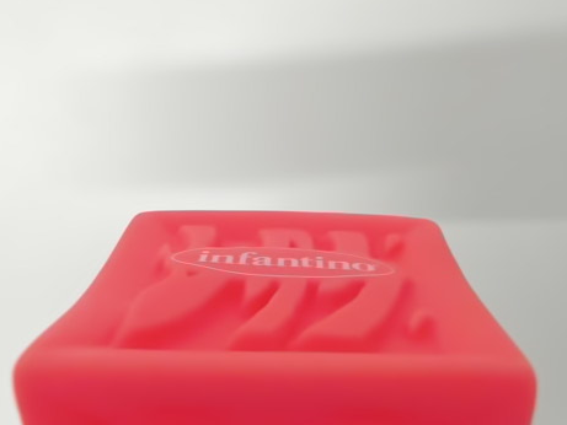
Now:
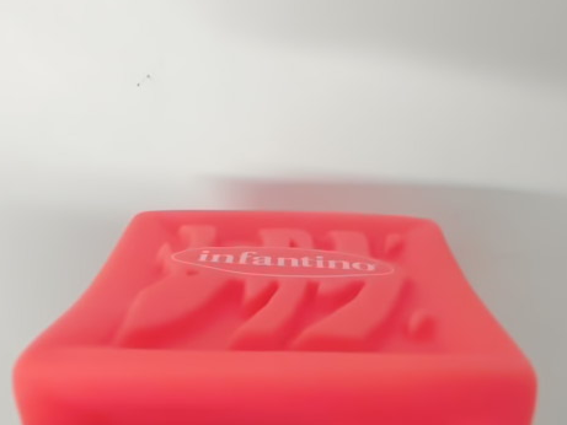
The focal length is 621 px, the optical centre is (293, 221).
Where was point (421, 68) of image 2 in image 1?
out of view
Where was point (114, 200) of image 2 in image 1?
out of view
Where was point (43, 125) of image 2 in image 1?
out of view
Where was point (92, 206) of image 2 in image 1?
out of view
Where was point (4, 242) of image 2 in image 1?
out of view
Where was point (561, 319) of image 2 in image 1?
out of view
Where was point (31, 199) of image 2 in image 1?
out of view
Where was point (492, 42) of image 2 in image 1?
out of view
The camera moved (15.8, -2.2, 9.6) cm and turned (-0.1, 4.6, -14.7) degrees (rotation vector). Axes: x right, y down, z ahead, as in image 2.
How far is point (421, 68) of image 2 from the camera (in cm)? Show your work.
Match in image 1: out of view, so can't triangulate
Estimated depth ≈ 12.6 cm
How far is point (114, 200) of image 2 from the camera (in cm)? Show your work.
Match in image 1: out of view, so can't triangulate
Estimated depth ≈ 13.4 cm
